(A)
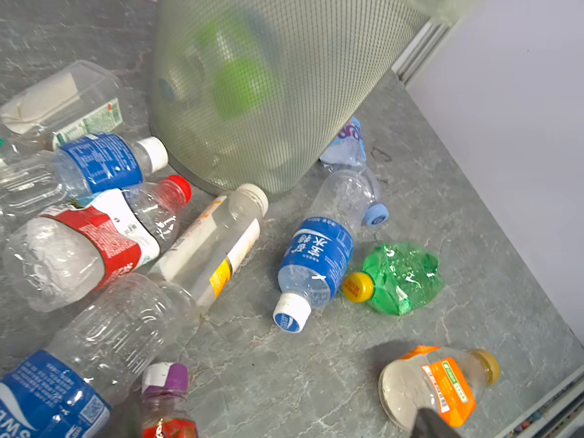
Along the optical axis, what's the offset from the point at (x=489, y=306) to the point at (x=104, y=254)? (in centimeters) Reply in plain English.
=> Around -30.6 centimetres, I think.
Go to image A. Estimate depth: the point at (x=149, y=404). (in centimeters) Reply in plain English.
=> 21.6 centimetres, roughly.
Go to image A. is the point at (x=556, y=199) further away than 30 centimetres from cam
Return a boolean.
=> true
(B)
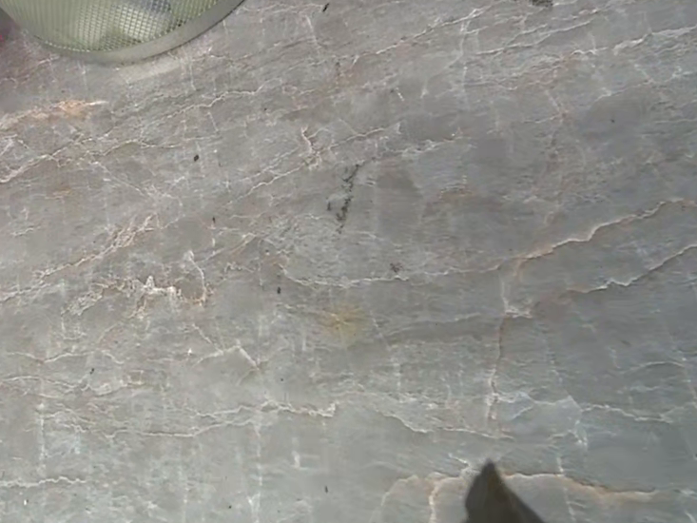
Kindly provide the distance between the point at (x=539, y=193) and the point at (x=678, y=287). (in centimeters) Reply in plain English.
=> About 6.2 centimetres apart.
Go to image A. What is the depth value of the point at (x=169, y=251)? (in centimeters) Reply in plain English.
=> 27.0 centimetres from the camera.
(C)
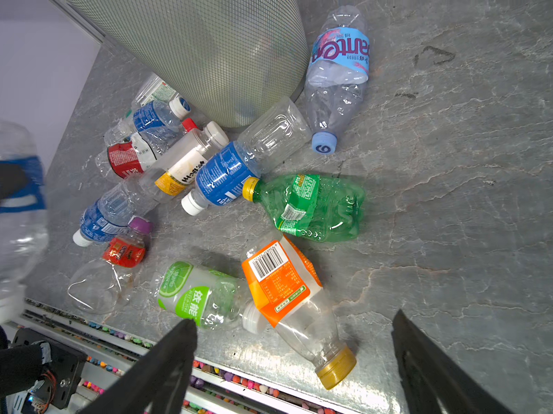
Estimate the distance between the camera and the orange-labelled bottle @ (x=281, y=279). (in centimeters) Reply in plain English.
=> It's 25.7 centimetres away.
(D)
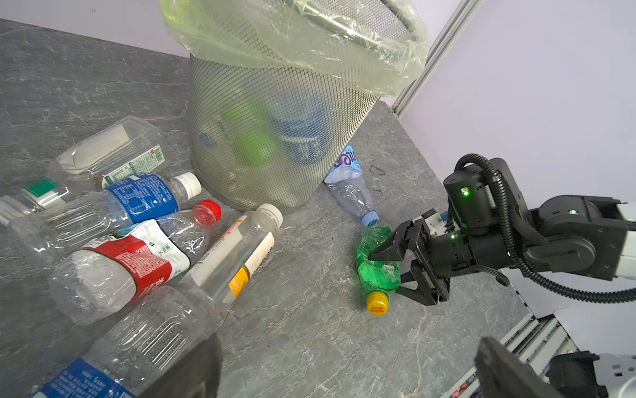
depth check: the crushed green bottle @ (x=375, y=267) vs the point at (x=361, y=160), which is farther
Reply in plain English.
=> The point at (x=361, y=160) is further away.
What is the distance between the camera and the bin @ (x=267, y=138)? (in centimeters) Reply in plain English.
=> Around 31.3 centimetres.
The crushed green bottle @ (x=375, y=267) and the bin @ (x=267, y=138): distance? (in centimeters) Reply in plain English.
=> Just about 23.8 centimetres.
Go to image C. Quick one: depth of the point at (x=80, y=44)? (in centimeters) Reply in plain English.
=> The camera is 71.6 centimetres from the point at (x=80, y=44).
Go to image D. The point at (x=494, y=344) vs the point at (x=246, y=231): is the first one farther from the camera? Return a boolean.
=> false
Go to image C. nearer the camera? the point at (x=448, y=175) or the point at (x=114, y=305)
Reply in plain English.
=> Closer: the point at (x=448, y=175)
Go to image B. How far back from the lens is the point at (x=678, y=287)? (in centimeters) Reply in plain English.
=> Approximately 31.1 centimetres.
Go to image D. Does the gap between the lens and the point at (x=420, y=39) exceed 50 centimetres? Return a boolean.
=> false
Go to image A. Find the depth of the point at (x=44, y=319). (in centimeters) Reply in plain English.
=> Close to 24.1 centimetres.
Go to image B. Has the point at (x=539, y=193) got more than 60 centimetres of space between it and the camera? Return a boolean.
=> false
